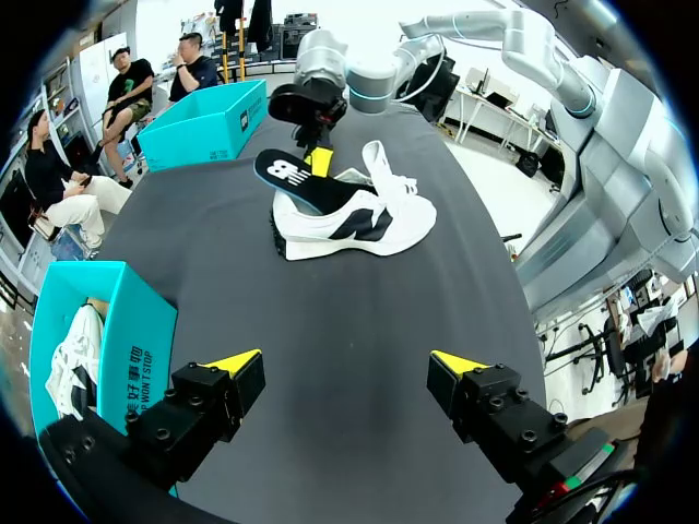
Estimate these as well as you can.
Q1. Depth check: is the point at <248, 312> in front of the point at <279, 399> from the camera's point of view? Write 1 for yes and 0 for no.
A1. 0

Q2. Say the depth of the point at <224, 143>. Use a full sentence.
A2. The point at <224, 143> has a depth from the camera of 43.9 centimeters.

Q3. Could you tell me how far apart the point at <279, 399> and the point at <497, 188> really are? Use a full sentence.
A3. The Euclidean distance from the point at <279, 399> to the point at <497, 188> measures 273.7 centimeters.

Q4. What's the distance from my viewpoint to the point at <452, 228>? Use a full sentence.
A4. The estimated depth of the point at <452, 228> from the camera is 45.5 centimeters.

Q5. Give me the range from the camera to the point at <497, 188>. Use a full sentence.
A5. The point at <497, 188> sits 206.9 centimeters from the camera.

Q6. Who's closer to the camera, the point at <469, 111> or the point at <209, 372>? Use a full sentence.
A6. When the point at <469, 111> and the point at <209, 372> are compared by distance to the camera, the closer is the point at <209, 372>.

